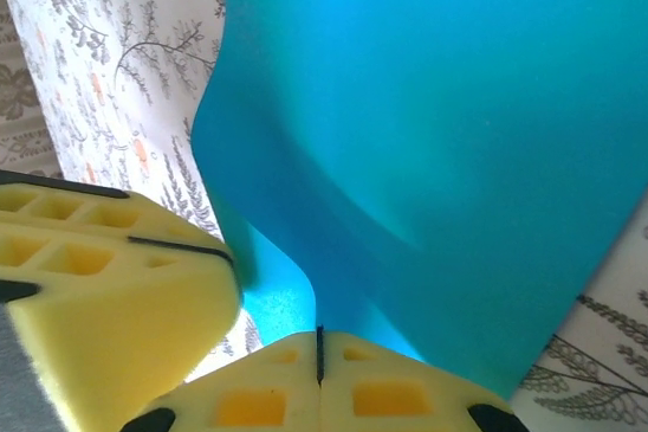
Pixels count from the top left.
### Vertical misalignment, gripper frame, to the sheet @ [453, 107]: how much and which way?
up 5.2 cm

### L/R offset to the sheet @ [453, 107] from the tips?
right 1.9 cm

